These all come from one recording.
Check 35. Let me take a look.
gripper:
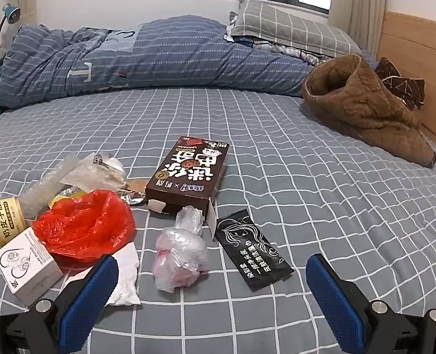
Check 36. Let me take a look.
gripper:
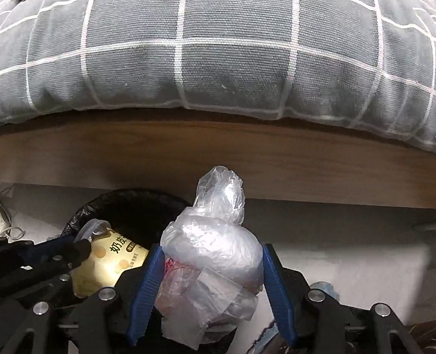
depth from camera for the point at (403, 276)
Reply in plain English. The distance from the camera to the point at (403, 276) is 0.476m.
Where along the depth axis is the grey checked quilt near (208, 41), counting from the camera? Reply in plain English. The camera is separated from the grey checked quilt near (208, 41) by 0.088m.
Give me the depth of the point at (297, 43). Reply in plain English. The point at (297, 43) lies at roughly 0.085m from the camera.
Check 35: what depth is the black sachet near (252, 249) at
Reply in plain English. The black sachet near (252, 249) lies at roughly 0.278m from the camera.
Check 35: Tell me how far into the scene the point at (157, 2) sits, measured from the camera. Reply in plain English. The range from the camera to the point at (157, 2) is 0.960m.
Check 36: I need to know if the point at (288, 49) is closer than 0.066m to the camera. no
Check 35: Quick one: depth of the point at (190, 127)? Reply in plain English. The camera sees the point at (190, 127) at a depth of 0.592m.
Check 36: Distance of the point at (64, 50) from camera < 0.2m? yes
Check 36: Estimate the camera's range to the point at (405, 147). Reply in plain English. The camera depth at the point at (405, 147) is 0.152m.
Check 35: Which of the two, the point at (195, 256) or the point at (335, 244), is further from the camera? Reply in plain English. Of the point at (195, 256) and the point at (335, 244), the camera is farther from the point at (335, 244).
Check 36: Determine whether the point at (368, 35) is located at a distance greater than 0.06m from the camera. yes
